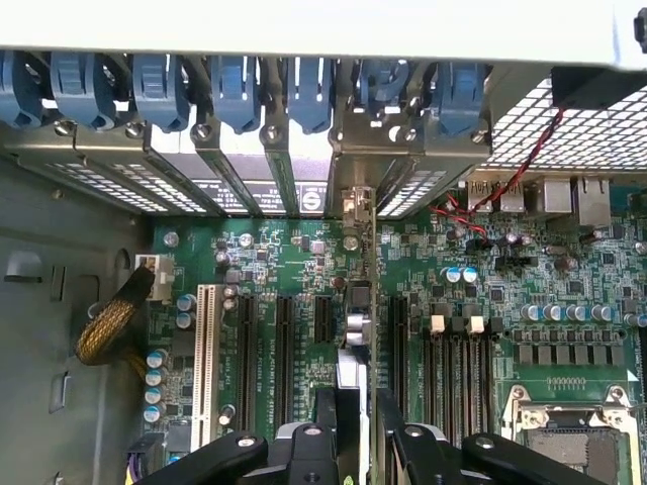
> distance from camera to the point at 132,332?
~199mm
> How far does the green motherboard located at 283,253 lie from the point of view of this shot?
~225mm
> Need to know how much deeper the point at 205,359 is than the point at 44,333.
~61mm
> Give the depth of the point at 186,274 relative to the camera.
~222mm
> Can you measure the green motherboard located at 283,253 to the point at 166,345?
~81mm
